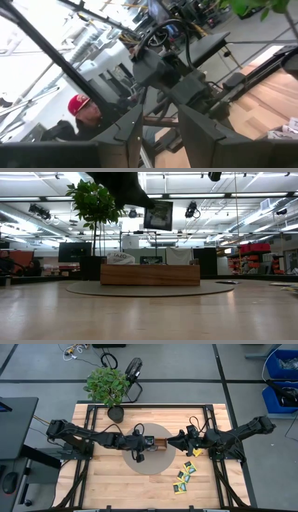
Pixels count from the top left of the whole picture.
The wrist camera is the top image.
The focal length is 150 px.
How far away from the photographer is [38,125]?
4.035 m

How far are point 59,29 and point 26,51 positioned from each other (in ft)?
2.964

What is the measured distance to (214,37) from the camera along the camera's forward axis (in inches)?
42.97

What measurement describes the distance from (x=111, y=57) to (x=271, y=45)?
13.832 feet

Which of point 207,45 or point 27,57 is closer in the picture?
point 207,45

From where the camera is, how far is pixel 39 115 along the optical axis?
407.5cm

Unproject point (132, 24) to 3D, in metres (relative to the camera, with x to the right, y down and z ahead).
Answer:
(-0.448, -1.775, 4.443)

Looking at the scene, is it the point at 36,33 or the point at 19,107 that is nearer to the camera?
the point at 36,33

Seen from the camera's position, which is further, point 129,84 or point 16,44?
point 129,84

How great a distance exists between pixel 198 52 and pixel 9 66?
3997 mm

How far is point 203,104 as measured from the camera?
0.252 meters

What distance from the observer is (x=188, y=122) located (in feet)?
0.284

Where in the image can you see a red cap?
(76, 104)

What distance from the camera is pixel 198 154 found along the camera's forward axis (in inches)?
2.94

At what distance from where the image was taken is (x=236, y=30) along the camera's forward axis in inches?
172.43

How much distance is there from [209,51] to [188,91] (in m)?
0.851

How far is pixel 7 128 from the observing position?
12.376 feet

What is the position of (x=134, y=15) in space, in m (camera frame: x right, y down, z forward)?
(-0.373, -2.027, 4.359)
